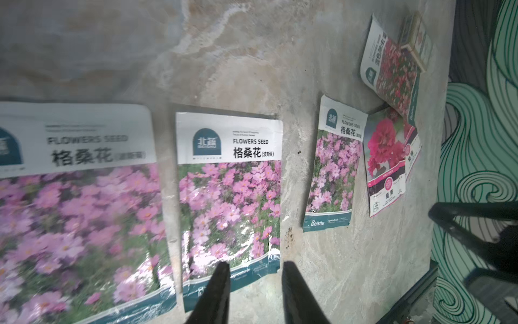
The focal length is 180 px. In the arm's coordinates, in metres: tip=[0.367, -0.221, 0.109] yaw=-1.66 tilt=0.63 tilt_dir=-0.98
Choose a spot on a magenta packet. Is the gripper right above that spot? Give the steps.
Magenta packet: at (387, 156)
Going straight down, the gripper lands at: (207, 212)
Offset right in the image ≈ 0.336 m
Offset up in the image ≈ 0.042 m
Image right, in the arm's axes = (cos(yaw), sin(yaw)) = (cos(-1.66), sin(-1.66)) = (-0.089, -0.996)
Image up, in the arm's axes = (-sin(yaw), cos(yaw)) = (0.996, -0.089)
Move = offset right * image right + offset up * image up = 0.336 * (-0.089, -0.996) + 0.042 * (0.996, -0.089) = (0.012, -0.338) m
Target = tip + move = (0.367, -0.221) + (0.012, -0.338) = (0.379, -0.559) m
Length of the move = sqrt(0.012^2 + (-0.338)^2) = 0.338 m
Lined up (within 0.02 m)? 0.338 >= 0.02, so no
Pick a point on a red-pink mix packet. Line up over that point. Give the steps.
Red-pink mix packet: at (392, 70)
Going straight down, the gripper lands at: (207, 212)
Offset right in the image ≈ 0.322 m
Offset up in the image ≈ 0.182 m
Image right, in the arm's axes = (cos(yaw), sin(yaw)) = (cos(-1.66), sin(-1.66)) = (-0.089, -0.996)
Image up, in the arm's axes = (-sin(yaw), cos(yaw)) = (0.996, -0.089)
Move = offset right * image right + offset up * image up = 0.322 * (-0.089, -0.996) + 0.182 * (0.996, -0.089) = (0.153, -0.337) m
Target = tip + move = (0.367, -0.221) + (0.153, -0.337) = (0.520, -0.558) m
Length of the move = sqrt(0.153^2 + (-0.337)^2) = 0.370 m
Lined up before moving (within 0.02 m)? 0.370 >= 0.02, so no
